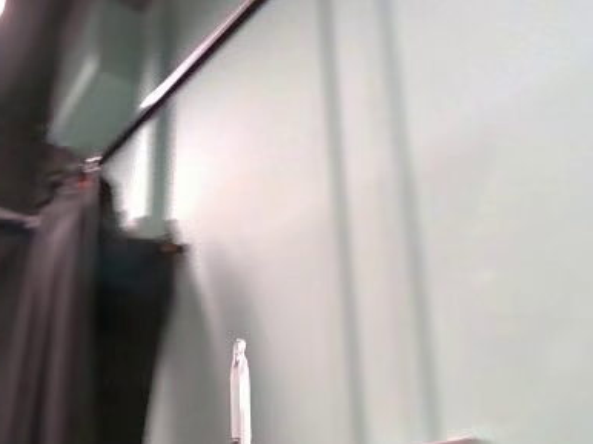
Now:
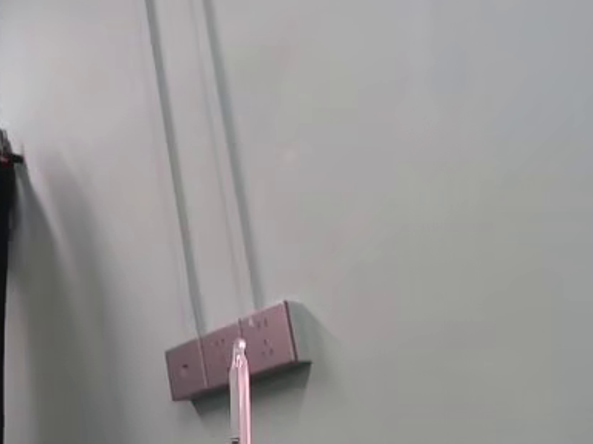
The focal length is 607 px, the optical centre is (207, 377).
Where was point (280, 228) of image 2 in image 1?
[466, 351]
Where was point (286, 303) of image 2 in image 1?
[471, 439]
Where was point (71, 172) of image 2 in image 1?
[234, 267]
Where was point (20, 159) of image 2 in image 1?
[183, 248]
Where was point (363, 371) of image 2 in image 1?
out of view
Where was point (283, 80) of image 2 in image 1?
[480, 192]
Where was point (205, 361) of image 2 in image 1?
out of view
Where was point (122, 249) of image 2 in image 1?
[280, 351]
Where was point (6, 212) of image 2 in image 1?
[166, 300]
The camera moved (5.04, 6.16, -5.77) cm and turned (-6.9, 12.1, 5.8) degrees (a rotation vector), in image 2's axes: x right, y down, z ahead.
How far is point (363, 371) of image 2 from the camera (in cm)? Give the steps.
Match in image 1: out of view, so can't triangulate
Depth ≈ 78.2 cm
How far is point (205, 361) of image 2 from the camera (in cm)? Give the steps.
Match in image 1: out of view, so can't triangulate
Depth ≈ 94.0 cm
